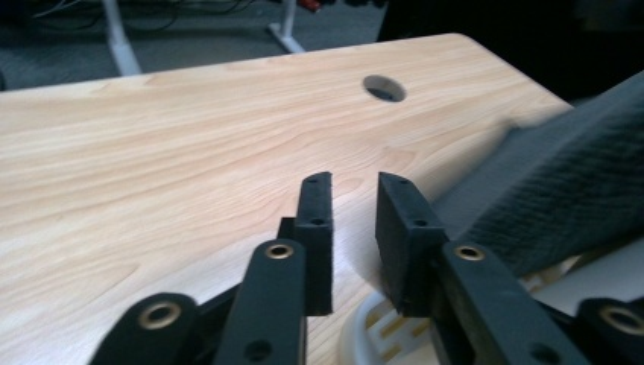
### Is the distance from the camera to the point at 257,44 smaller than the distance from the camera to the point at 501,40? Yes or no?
No

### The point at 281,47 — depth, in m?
1.618

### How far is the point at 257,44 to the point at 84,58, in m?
0.708

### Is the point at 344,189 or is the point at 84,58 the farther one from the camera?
point at 84,58

